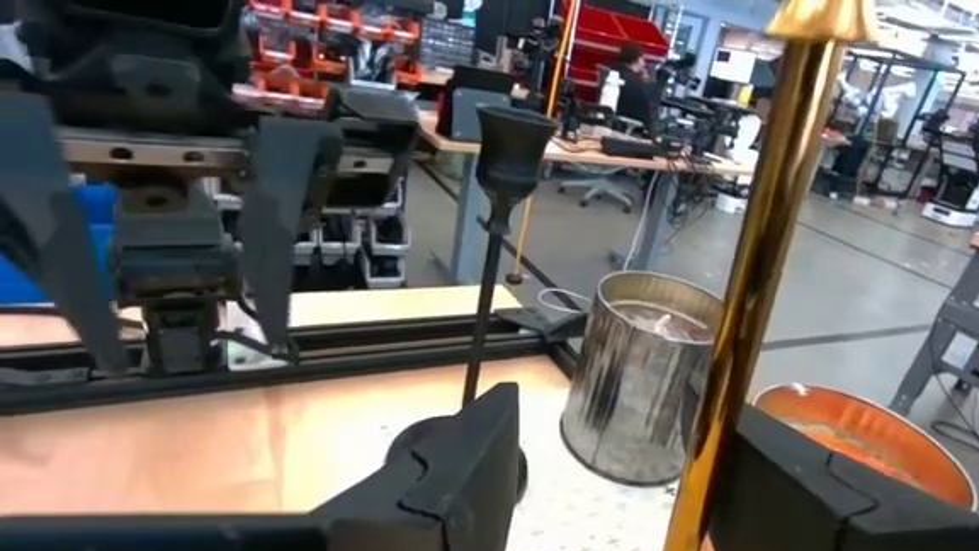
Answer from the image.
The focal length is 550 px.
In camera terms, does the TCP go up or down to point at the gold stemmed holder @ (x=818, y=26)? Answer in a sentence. For the jaws to point directly at the gold stemmed holder, the camera frame direction is up.
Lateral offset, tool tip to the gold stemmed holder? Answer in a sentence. The side-to-side move that centers the gripper on the gold stemmed holder is 1.8 centimeters to the right.
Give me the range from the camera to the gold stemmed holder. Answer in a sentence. The distance between the camera and the gold stemmed holder comes out to 5.8 centimeters.
